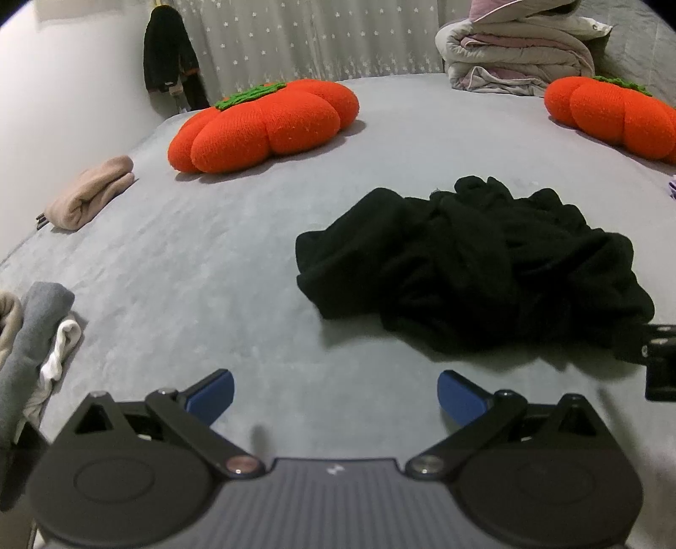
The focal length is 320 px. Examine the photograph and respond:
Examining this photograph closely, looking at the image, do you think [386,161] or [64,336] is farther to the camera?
[386,161]

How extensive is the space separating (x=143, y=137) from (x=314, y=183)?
232.7 cm

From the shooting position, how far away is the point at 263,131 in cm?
42.8

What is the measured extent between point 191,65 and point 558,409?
8.893 ft

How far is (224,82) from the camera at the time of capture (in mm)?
1944

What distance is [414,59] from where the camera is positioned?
1734 mm

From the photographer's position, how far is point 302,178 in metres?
0.399

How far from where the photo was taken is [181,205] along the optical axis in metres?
0.424

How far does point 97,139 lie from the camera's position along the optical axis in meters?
1.420

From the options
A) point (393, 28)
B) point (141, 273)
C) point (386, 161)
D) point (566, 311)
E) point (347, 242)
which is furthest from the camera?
point (393, 28)

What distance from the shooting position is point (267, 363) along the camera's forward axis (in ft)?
0.651

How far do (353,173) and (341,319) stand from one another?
9.54 inches

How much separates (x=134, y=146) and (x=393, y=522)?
1.660m

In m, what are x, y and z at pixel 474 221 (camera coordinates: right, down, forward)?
(0.078, -0.042, 0.160)

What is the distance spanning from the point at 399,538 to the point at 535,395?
0.478 feet

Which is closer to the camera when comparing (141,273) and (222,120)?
(141,273)

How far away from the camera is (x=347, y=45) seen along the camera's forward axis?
5.581ft

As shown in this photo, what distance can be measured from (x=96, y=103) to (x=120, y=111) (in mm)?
250

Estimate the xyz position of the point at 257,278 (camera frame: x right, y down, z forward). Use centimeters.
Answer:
(-6.6, -1.5, 26.2)

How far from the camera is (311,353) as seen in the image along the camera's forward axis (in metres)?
0.199

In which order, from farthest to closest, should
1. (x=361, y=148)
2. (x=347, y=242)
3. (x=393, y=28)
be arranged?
(x=393, y=28)
(x=361, y=148)
(x=347, y=242)

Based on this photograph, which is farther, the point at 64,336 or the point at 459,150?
the point at 459,150

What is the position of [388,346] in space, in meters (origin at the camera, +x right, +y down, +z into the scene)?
(0.033, 0.031, 0.193)
